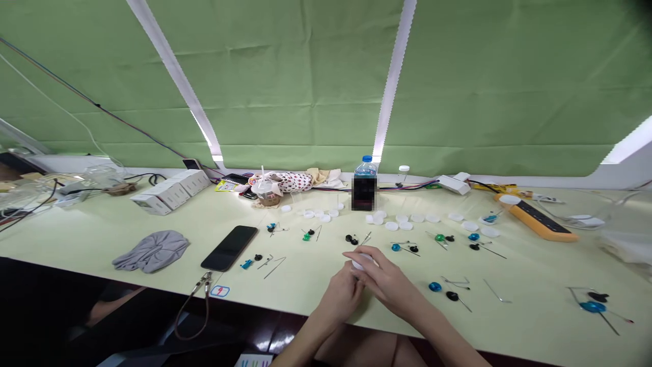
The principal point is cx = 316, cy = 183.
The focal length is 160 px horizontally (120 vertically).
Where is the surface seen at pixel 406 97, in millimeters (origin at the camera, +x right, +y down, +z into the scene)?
(265, -338, 479)

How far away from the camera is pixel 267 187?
0.590 m

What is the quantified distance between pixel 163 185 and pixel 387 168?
93.6 cm

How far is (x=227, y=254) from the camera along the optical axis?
43.8cm

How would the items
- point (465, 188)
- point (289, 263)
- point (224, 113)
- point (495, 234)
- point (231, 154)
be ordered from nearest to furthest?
point (289, 263), point (495, 234), point (465, 188), point (224, 113), point (231, 154)

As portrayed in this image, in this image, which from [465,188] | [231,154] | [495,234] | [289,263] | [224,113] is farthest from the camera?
[231,154]

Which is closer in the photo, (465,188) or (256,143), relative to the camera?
(465,188)

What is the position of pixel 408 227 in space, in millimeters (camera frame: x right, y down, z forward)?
(275, 170, 489)

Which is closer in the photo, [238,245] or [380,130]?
[238,245]

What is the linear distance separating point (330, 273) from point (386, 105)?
0.689m

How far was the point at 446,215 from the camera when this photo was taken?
0.523 metres

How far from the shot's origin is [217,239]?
49.5cm

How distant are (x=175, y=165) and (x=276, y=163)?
2.384ft

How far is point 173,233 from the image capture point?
0.534m

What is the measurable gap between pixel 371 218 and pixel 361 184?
148 millimetres

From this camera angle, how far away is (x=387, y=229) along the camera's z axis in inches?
19.15

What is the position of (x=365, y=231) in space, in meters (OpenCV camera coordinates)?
(0.146, 0.186, 0.489)

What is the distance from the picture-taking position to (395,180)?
26.52 inches

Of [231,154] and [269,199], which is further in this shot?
[231,154]

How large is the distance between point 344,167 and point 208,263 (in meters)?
0.618

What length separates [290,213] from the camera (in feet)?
1.925

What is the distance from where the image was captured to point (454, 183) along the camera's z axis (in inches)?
23.36

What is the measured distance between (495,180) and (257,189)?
97.2 cm
